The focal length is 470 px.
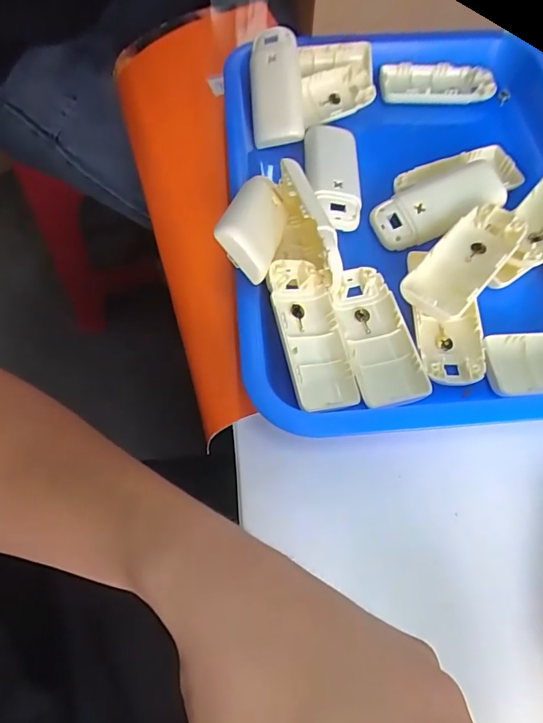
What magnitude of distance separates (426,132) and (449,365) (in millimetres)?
274

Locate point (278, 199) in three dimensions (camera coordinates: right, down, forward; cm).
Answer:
(0.5, -12.2, 35.0)

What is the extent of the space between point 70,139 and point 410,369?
23.53 inches

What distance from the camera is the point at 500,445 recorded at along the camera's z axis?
301mm

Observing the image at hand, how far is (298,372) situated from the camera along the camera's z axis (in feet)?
0.96

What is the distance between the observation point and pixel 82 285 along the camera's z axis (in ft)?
3.98

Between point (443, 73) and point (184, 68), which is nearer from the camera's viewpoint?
point (443, 73)

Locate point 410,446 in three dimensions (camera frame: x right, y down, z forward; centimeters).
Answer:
(8.9, 5.4, 29.8)

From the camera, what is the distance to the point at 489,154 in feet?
1.29

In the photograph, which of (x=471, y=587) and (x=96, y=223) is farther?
(x=96, y=223)

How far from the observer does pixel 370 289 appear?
0.34m

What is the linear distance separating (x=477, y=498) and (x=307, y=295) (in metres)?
0.17

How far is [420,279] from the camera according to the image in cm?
32.9

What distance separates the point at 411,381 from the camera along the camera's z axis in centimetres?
30.9

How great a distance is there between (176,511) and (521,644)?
0.21 meters

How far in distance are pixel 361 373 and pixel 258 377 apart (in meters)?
0.07

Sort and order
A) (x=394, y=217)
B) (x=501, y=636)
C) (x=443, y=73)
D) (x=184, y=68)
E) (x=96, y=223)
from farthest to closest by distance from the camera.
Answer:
(x=96, y=223), (x=184, y=68), (x=443, y=73), (x=394, y=217), (x=501, y=636)

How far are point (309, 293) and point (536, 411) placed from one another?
16.1cm

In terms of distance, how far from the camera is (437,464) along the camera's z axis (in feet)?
0.97

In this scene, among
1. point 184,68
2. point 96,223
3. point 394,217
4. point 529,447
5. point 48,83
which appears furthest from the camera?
point 96,223

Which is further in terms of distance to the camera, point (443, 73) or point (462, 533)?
point (443, 73)

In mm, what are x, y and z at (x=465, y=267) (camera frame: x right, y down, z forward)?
(141, -68, 339)

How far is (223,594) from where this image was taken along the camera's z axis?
0.16m
